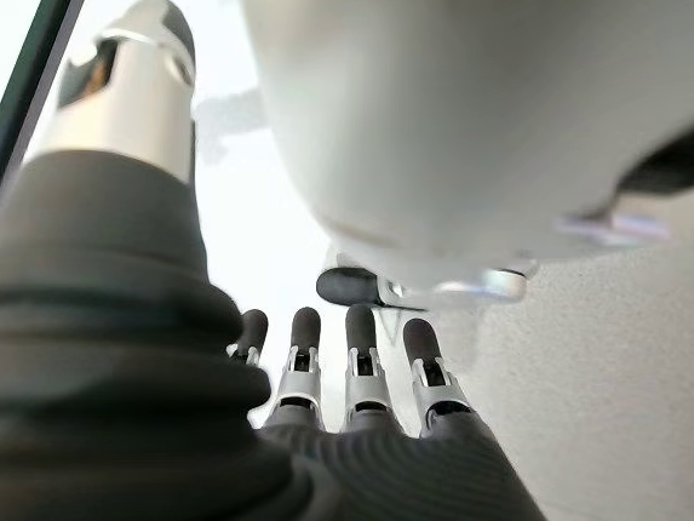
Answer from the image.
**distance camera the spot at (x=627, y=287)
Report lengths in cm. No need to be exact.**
62 cm.

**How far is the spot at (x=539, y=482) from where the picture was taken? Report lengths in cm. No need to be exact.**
61 cm.

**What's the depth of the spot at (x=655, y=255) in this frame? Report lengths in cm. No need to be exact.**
62 cm.

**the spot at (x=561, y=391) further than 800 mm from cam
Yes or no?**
No.

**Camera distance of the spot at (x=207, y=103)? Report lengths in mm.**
673 mm.

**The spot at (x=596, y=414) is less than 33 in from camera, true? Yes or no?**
Yes.

